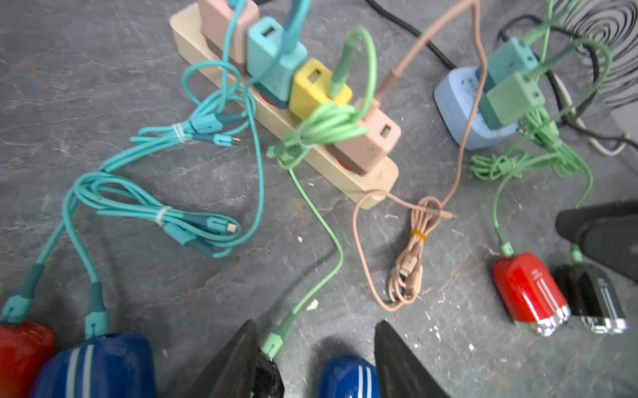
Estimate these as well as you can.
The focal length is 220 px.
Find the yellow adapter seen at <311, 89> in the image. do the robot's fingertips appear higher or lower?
Lower
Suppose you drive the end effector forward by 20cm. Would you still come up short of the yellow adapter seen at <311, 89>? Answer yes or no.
No
